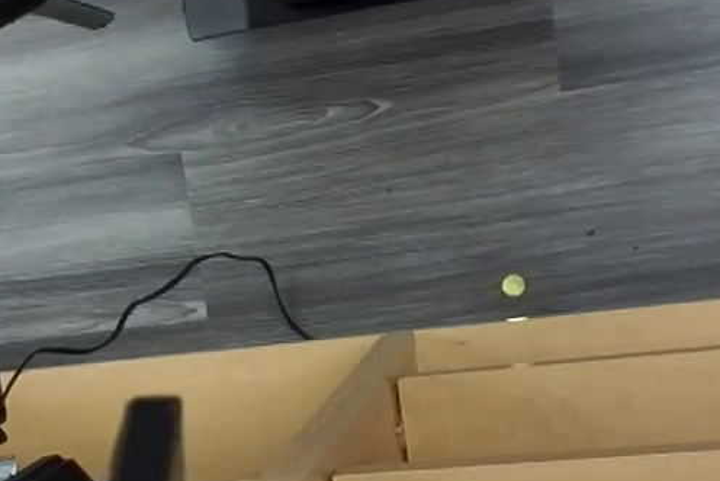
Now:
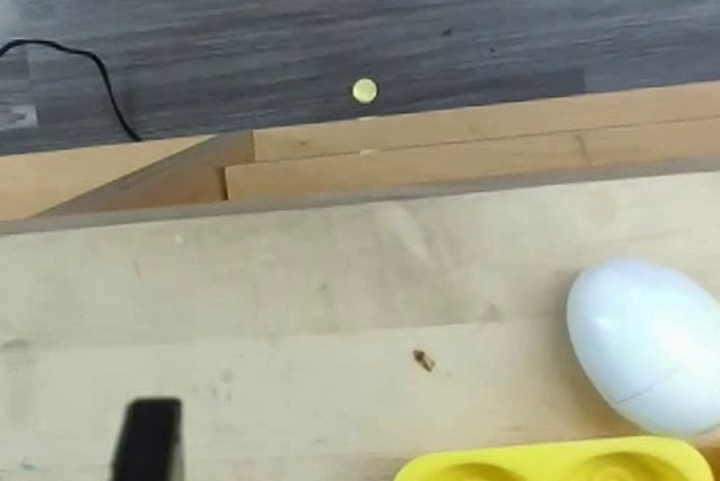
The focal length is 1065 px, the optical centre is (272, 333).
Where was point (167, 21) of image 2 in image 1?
[327, 225]
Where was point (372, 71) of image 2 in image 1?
[520, 268]
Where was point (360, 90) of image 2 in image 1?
[509, 285]
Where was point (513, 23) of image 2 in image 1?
[654, 223]
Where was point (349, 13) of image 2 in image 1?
[497, 216]
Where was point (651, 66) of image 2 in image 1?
out of view
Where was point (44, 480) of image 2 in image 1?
out of view
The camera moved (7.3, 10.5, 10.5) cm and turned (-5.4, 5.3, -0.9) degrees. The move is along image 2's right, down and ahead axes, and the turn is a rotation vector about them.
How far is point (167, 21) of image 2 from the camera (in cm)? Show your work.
In image 1: (327, 225)
Lens distortion: small
Corrected for the turn = (327, 225) rotated by (5.4, -5.3, 0.9) degrees = (231, 122)
Shift in y = 122 - 21 = 101 px
Pixels from centre = 122 - 333 = -211 px
Depth = (focal length · move down - pixels from centre · move ahead) / shift = (1065 · 10.5 - (-211) · 10.5) / 101 = (11182.5 - (-2215.5)) / 101 = 13398 / 101 = 132.7 cm
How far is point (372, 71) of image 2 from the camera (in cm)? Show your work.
In image 1: (520, 268)
Lens distortion: small
Corrected for the turn = (520, 268) rotated by (5.4, -5.3, 0.9) degrees = (422, 171)
Shift in y = 171 - 71 = 100 px
Pixels from centre = 171 - 333 = -162 px
Depth = (focal length · move down - pixels from centre · move ahead) / shift = (1065 · 10.5 - (-162) · 10.5) / 100 = (11182.5 - (-1701)) / 100 = 12883.5 / 100 = 128.8 cm
